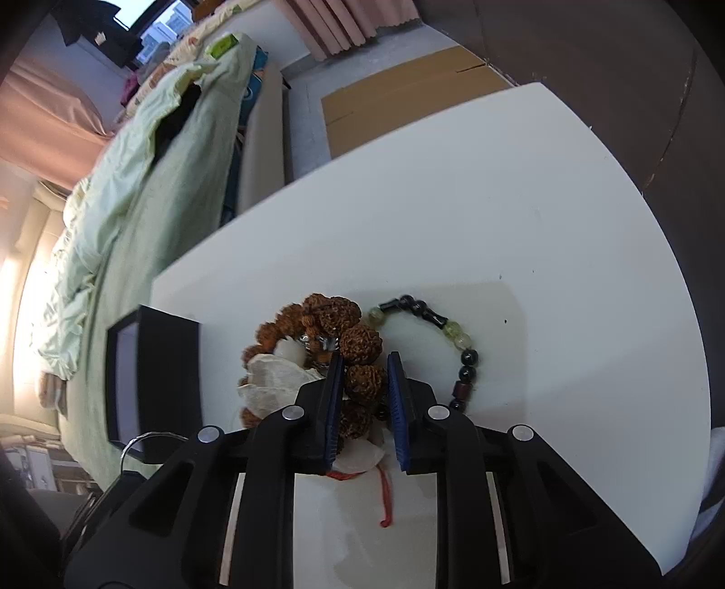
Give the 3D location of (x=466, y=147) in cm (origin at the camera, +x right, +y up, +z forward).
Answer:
(6.3, 8.8, 14.8)

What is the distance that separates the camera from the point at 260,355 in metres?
0.131

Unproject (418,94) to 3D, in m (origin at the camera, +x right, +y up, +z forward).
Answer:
(0.192, 0.690, 0.788)

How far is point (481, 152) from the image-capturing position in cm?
14.2

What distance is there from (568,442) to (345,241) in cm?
16.2

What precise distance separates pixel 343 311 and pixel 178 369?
0.486 feet

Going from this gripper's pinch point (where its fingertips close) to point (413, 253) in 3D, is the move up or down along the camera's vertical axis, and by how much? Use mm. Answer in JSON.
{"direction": "up", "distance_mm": 56}

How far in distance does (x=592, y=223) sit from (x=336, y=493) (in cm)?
19.7

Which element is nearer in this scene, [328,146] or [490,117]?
[490,117]

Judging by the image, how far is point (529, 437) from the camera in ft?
0.204

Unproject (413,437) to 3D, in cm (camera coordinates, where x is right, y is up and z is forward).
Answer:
(1.5, -4.3, 7.3)

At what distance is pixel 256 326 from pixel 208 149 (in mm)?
490

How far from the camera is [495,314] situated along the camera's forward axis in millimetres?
118

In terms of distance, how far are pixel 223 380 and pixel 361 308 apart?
12.0cm

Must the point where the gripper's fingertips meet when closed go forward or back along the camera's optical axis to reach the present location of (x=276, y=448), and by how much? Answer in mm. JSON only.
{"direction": "back", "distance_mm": 66}

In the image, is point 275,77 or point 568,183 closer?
point 568,183

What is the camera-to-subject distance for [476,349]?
0.118 m

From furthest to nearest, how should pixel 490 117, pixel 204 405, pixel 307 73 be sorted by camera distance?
pixel 307 73 > pixel 204 405 > pixel 490 117

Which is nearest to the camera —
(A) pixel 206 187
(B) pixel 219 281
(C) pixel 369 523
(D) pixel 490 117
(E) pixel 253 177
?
(C) pixel 369 523

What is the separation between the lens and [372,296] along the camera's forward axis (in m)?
0.148

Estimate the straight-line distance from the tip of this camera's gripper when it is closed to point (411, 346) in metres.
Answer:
0.024

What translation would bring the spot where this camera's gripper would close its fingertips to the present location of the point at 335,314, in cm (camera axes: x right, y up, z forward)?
(-1.4, 2.5, 0.1)

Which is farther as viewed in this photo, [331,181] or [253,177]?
[253,177]

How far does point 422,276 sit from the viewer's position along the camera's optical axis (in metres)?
0.139

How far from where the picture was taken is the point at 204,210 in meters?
0.410

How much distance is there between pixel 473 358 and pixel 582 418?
0.063 m

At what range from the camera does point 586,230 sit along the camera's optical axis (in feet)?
0.344
